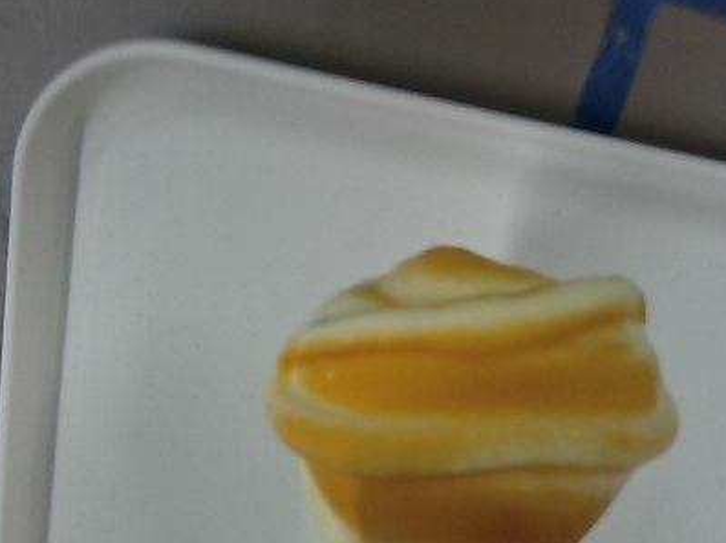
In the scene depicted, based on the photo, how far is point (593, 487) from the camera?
0.121 meters

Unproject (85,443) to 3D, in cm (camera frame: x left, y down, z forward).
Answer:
(7.3, 4.5, 22.5)

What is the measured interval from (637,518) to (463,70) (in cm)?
12.4

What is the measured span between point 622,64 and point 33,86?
0.133 meters

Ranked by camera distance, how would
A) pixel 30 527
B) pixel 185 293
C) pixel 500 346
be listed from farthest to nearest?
pixel 30 527 > pixel 185 293 > pixel 500 346

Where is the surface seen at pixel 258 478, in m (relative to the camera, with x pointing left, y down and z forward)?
(0.027, 0.054, 0.224)

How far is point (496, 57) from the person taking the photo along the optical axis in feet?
0.606

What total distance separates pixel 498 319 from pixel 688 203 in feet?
0.299

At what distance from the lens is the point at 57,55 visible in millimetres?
194

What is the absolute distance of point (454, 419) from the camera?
11.7cm

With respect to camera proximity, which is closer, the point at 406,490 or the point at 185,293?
the point at 406,490

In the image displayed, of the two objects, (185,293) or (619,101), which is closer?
(619,101)

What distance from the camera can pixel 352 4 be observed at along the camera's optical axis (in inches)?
7.24

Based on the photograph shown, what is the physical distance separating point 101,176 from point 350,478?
113mm

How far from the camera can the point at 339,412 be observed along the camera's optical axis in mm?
120

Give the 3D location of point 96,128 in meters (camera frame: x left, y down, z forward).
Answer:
(0.061, -0.033, 0.196)

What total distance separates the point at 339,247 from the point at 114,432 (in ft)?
0.259

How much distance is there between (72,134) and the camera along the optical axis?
0.641 ft

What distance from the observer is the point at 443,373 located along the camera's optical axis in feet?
0.387

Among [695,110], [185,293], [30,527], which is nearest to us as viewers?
[695,110]

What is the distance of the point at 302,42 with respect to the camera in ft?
0.616

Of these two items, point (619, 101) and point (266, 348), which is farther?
point (266, 348)

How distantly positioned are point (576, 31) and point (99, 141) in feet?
0.361
